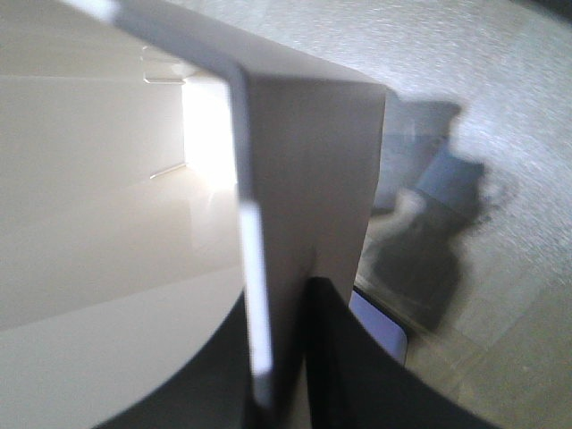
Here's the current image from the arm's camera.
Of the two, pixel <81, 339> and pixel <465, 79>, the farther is pixel <465, 79>.
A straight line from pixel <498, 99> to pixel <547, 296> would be 11.4 in long.
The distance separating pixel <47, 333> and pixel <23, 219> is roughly 5.1 in.
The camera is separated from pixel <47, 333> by 11.1 in.
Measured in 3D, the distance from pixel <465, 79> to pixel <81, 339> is 23.6 in.
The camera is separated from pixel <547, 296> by 25.3 in.
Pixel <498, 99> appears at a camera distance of 25.4 in.
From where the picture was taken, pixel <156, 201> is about 19.6 in away.
